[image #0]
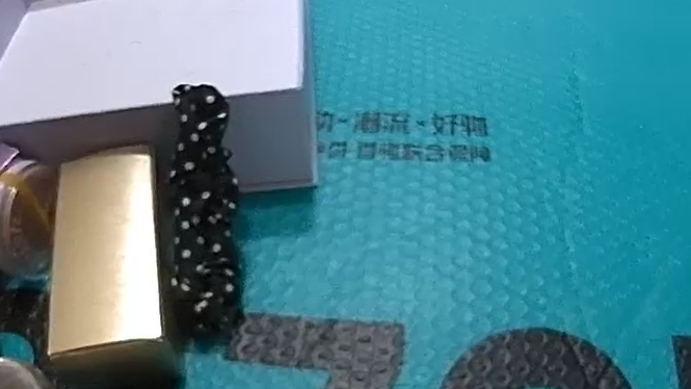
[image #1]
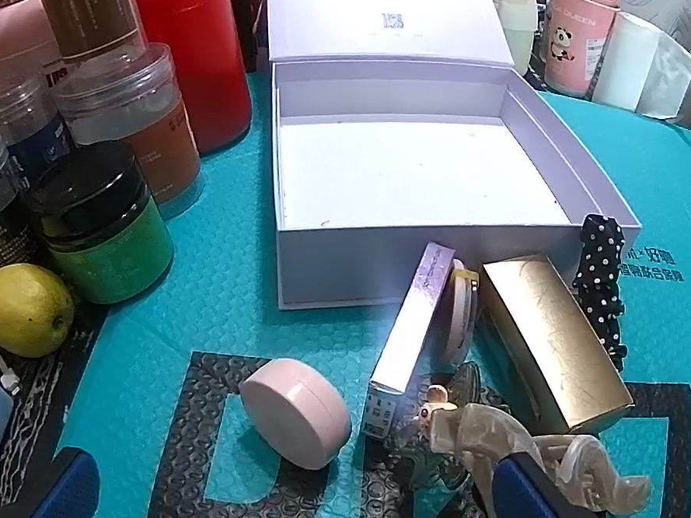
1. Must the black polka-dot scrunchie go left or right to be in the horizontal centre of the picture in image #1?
left
